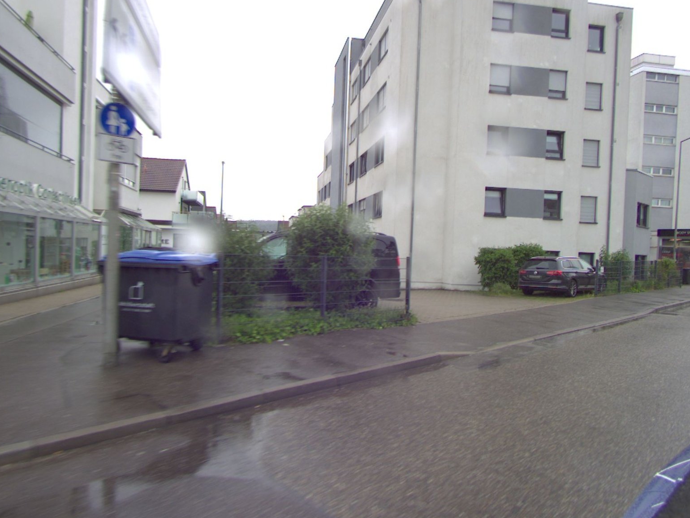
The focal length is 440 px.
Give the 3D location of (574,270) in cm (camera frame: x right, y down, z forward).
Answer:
(820, 38, 1660)

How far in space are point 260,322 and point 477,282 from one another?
1653 cm

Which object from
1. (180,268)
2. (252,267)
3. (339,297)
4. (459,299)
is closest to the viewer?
(180,268)

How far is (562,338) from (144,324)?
24.2 ft

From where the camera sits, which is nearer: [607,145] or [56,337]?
[56,337]

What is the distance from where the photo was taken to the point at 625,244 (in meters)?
24.3

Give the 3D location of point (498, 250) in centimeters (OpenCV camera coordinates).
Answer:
(637, -32, 1912)

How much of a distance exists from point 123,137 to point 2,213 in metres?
8.46

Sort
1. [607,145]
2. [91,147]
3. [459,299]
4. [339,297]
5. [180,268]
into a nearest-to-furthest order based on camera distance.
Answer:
[180,268]
[339,297]
[459,299]
[91,147]
[607,145]

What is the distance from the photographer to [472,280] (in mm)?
21604

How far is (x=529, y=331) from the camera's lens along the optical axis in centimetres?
921

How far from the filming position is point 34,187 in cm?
1200

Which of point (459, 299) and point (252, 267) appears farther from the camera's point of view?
point (459, 299)

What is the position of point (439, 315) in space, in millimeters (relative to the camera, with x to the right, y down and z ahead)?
(2214, 1285, 10760)

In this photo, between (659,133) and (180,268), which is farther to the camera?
(659,133)

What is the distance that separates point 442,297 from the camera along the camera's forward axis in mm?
16855

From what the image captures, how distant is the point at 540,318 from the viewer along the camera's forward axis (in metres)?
10.6

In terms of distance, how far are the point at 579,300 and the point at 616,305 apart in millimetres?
1003

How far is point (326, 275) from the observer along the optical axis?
862 cm

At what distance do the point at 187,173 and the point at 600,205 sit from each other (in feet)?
120

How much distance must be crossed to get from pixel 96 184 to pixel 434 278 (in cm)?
1717

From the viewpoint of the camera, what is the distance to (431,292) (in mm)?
19076

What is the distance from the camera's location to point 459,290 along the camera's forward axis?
19861 millimetres
